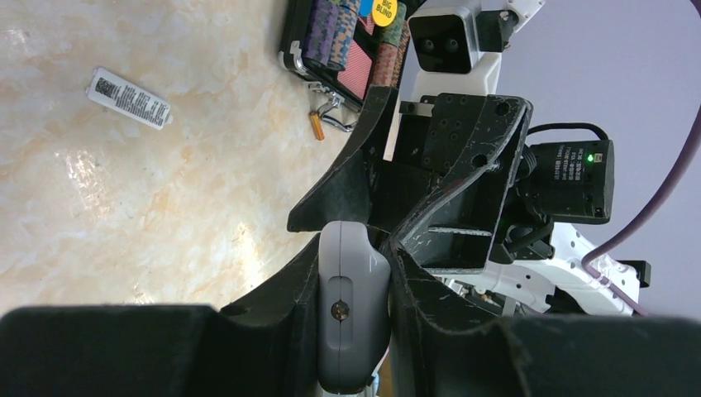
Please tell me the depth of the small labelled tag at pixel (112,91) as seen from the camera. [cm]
approx. 25.7 cm
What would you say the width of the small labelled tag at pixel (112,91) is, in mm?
approx. 23 mm
